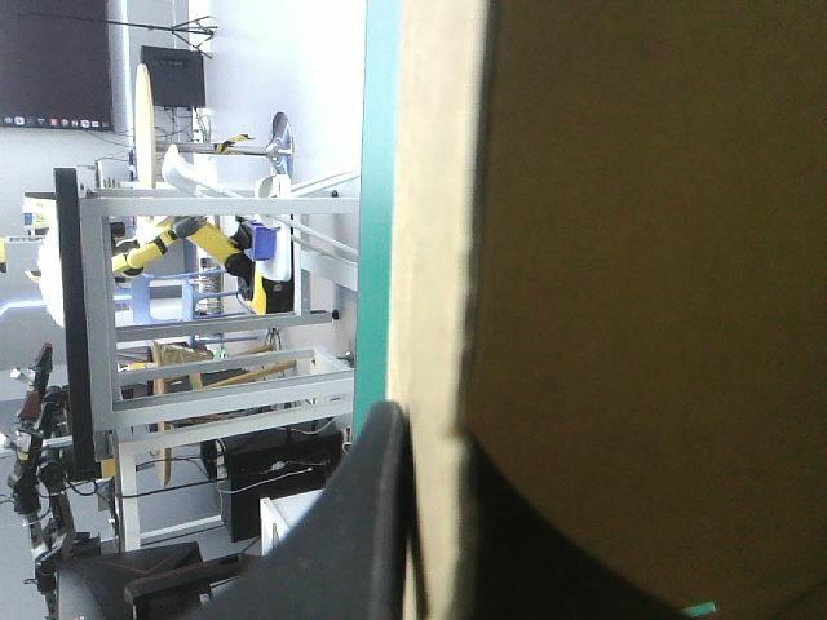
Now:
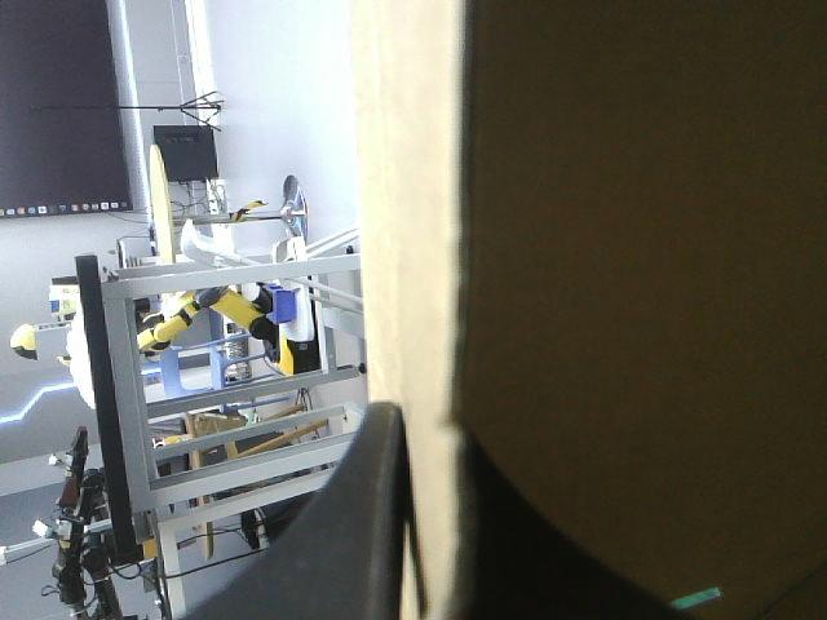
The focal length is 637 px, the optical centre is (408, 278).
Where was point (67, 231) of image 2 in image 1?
[44, 146]
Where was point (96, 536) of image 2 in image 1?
[54, 451]
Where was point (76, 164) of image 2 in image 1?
[58, 76]
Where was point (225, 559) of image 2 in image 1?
[182, 485]
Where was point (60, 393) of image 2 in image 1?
[27, 309]
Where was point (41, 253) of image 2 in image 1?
[16, 165]
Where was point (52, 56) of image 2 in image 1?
out of view
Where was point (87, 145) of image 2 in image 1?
[71, 57]
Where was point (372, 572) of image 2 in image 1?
on the gripper
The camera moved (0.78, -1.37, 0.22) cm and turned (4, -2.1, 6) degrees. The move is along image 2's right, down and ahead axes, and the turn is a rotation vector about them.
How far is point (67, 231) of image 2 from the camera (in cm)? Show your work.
In image 1: (44, 146)
Lens distortion: small
Corrected for the turn = (44, 146) rotated by (-4, 2.1, -6) degrees = (69, 230)
Parallax in x = 69 − 67 = 2 px, too small to triangulate
Depth ≈ 398.9 cm
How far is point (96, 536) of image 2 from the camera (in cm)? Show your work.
In image 1: (54, 451)
Lens distortion: small
Corrected for the turn = (54, 451) rotated by (-4, 2.1, -6) degrees = (98, 531)
Parallax in y = 531 − 536 = -5 px, too small to triangulate
Depth ≈ 208.0 cm
